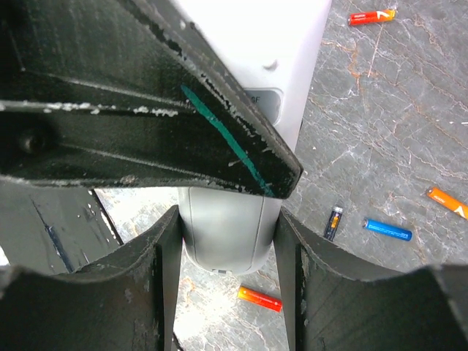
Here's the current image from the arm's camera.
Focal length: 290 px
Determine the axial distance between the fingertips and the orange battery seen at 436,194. 70mm
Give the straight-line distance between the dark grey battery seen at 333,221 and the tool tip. 157mm
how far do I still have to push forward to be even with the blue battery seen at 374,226 50mm
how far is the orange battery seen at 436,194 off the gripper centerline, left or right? Right by 192mm
